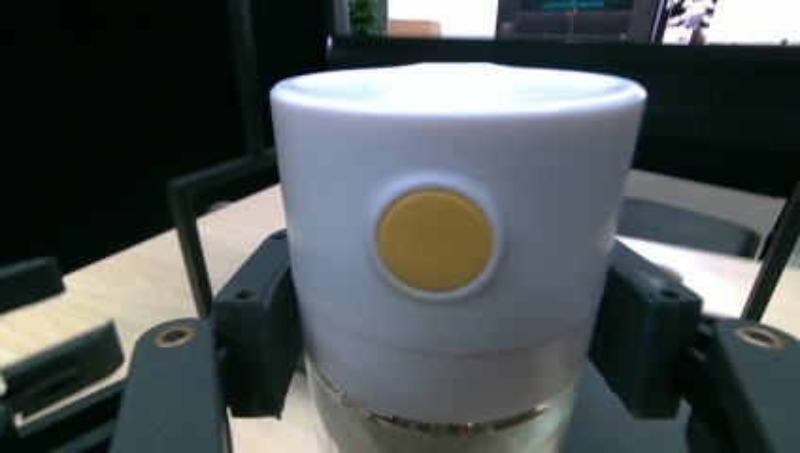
In reality, the yellow round button is 1.6 cm wide.
